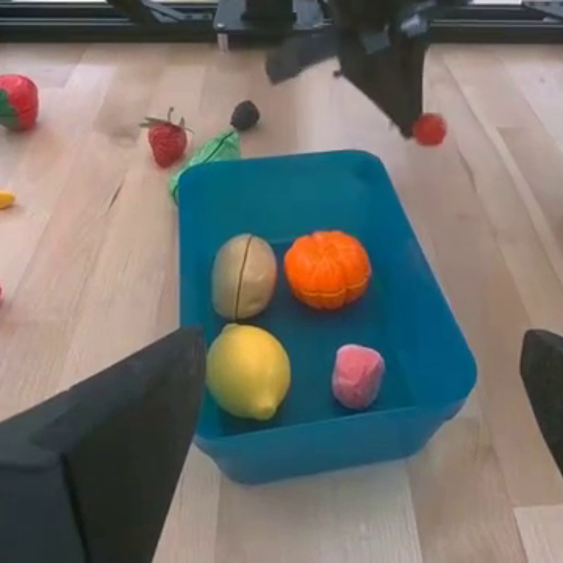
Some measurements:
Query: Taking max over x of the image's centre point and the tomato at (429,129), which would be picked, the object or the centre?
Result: the object
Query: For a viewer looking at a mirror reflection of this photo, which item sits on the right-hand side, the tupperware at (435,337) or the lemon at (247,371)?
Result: the lemon
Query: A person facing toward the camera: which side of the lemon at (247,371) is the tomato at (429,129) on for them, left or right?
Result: left
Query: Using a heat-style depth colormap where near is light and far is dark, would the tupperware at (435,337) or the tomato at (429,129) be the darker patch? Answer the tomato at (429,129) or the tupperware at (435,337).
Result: the tomato
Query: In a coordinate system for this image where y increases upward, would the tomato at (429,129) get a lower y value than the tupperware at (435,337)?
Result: no
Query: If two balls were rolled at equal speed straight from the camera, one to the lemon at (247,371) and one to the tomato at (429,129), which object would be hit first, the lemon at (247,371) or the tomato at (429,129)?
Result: the lemon
